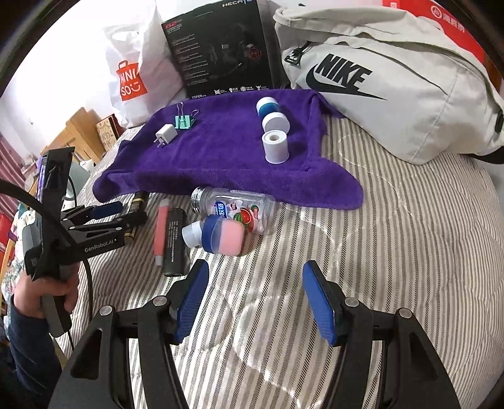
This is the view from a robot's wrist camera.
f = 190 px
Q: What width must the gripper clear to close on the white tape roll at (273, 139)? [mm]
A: about 27 mm
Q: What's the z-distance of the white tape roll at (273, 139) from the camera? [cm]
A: about 21.8 cm
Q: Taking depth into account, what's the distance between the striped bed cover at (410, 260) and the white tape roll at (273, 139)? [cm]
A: about 20.0 cm
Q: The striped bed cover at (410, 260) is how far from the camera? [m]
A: about 0.139 m
